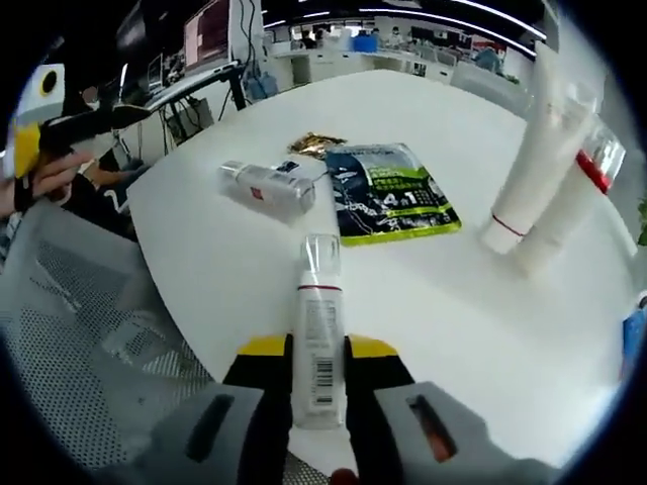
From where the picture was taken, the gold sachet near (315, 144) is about 27.6 cm away.
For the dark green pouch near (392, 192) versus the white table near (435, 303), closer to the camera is the white table.
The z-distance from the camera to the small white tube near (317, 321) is 10.9 cm.
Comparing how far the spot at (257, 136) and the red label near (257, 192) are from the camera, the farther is the spot at (257, 136).
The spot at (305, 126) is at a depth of 32.5 cm.
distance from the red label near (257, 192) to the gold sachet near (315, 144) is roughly 12.7 cm
